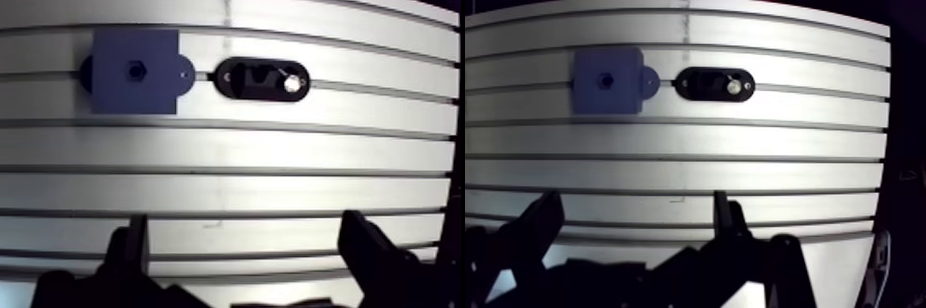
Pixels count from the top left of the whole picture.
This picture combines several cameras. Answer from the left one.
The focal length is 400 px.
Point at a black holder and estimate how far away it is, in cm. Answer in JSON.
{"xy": [261, 80], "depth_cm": 37.5}
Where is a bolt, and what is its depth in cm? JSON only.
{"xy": [292, 81], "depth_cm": 36.0}
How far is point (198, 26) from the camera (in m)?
0.397
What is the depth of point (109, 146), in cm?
41.5
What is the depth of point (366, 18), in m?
0.401
